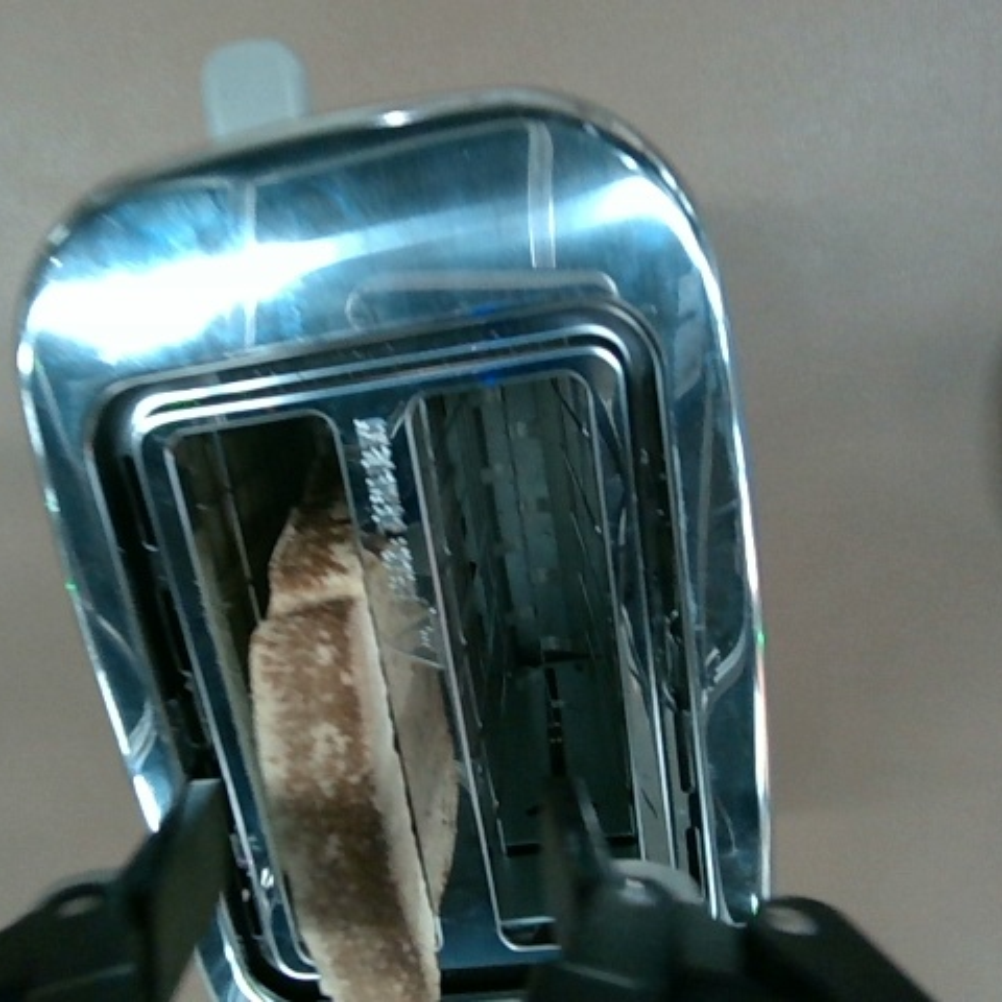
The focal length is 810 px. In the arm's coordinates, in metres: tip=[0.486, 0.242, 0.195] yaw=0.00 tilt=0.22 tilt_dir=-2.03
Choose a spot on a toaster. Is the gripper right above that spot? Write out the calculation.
Toaster: at (454, 293)
Where the gripper would land: (383, 815)
Offset right in the picture ≈ 0.014 m
Offset up in the picture ≈ 0.102 m
Picture right, in the arm's axes = (cos(yaw), sin(yaw)) = (cos(0.00), sin(0.00)) = (1.000, 0.000)
Picture up, in the arm's axes = (-sin(yaw), cos(yaw)) = (0.000, 1.000)
Move = offset right × picture right + offset up × picture up = 0.014 × (1.000, 0.000) + 0.102 × (0.000, 1.000) = (0.014, 0.102) m
New position = tip + move = (0.486, 0.242) + (0.014, 0.102) = (0.500, 0.344) m
Distance to move = √(0.014² + 0.102²) = 0.103 m
Lined up (within 0.02 m)? 0.103 ≥ 0.02, so no
